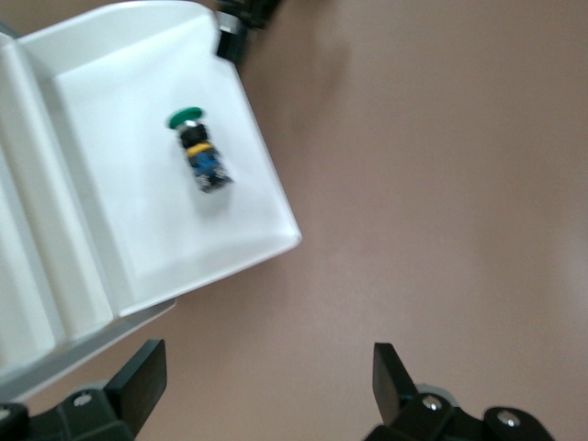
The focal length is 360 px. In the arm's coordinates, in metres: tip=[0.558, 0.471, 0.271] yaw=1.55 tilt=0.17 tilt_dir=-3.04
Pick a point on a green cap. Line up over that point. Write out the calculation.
Green cap: at (188, 114)
Spot straight below the gripper: (290, 282)
Gap right in the image ≈ -0.092 m
Gap up in the image ≈ 0.171 m
Image right, in the arm's axes = (cos(yaw), sin(yaw)) = (cos(1.55), sin(1.55)) = (0.021, 1.000)
Image up, in the arm's axes = (-sin(yaw), cos(yaw)) = (-1.000, 0.021)
Move = gap right · image right + gap up · image up = -0.092 · (0.021, 1.000) + 0.171 · (-1.000, 0.021) = (-0.173, -0.088) m
Target = tip + move = (0.558, 0.471) + (-0.173, -0.088) = (0.385, 0.383) m
Distance to move = √((-0.173)² + (-0.088)²) = 0.194 m
Lined up before moving (within 0.02 m)? 0.194 ≥ 0.02, so no
